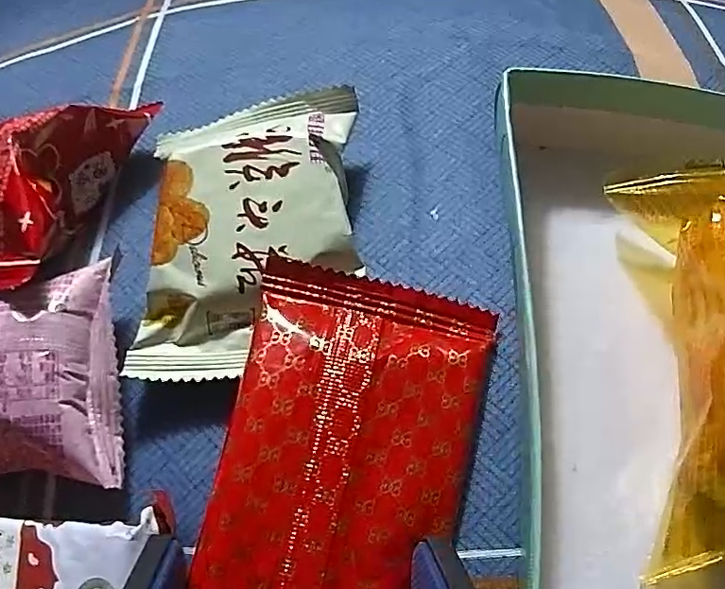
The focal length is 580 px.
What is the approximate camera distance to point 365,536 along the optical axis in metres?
0.116

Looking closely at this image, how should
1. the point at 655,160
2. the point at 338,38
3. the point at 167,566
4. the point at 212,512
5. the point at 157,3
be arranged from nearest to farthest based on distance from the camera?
1. the point at 167,566
2. the point at 212,512
3. the point at 655,160
4. the point at 338,38
5. the point at 157,3

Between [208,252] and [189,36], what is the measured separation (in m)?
0.130

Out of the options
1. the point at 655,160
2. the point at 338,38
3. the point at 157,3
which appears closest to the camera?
the point at 655,160

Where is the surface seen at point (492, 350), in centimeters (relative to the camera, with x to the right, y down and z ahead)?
(3.3, 1.3, 14.3)

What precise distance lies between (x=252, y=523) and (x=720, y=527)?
0.106 m

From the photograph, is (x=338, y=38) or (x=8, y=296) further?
(x=338, y=38)

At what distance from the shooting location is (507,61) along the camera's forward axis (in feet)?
0.654

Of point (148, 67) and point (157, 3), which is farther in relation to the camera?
point (157, 3)

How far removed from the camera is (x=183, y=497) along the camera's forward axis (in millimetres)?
135

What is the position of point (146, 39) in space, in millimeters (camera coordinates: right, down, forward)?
(-91, -118, 229)

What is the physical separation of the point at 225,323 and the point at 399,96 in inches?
4.02

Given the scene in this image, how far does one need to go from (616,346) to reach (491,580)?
68 millimetres

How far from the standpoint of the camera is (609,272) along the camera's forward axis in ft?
0.506

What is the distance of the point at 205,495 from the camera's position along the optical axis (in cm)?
13.5

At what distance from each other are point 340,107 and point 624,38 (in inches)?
5.00

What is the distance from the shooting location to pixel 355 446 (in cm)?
12.5

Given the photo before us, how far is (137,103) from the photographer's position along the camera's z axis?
20.7 cm

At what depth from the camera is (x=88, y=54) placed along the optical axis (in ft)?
0.761

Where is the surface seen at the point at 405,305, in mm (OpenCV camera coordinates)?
(10, 3, 143)

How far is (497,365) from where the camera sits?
0.478 ft

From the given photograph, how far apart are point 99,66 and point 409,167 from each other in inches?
5.89

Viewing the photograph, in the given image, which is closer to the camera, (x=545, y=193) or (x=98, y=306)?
(x=98, y=306)
